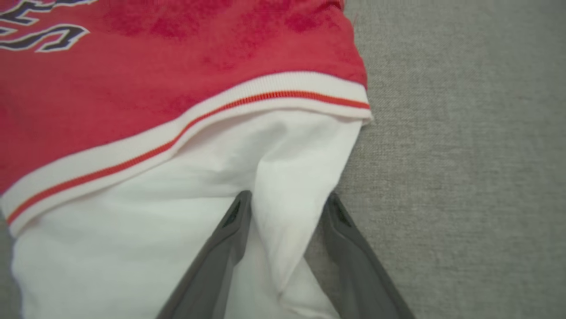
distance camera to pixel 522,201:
2.9 inches.
